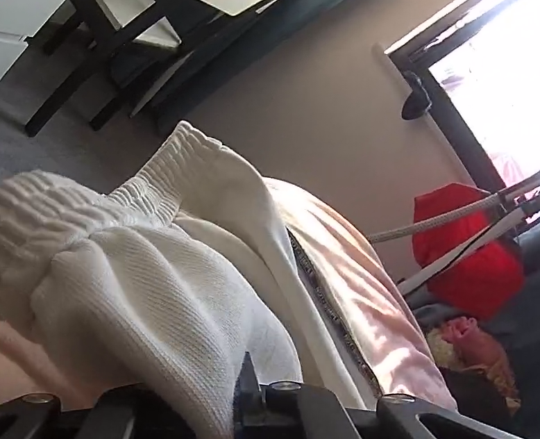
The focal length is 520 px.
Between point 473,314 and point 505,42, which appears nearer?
point 473,314

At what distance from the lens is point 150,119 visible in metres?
1.941

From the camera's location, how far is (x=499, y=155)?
179.4cm

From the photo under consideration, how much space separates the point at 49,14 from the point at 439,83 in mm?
1353

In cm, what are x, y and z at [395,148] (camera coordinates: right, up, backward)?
(44.0, 24.6, -176.7)

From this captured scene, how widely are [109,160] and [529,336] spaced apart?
59.94 inches

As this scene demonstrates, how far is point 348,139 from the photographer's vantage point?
1810 mm

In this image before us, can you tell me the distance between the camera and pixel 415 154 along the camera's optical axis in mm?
1751

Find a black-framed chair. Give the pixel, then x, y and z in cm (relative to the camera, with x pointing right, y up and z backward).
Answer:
(159,11), at (-25.3, 49.5, -113.7)

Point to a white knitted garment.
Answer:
(159, 282)

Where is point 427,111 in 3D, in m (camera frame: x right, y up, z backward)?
(0.559, 0.379, -1.738)

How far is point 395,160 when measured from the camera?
1770 mm

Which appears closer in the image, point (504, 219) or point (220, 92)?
point (504, 219)

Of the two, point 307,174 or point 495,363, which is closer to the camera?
point 495,363

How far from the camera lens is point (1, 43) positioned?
96.6 centimetres

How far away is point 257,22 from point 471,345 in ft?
4.285

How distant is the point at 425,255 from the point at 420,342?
759 mm

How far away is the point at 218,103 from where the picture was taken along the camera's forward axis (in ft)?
6.365

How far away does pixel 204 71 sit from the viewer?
186.6 cm
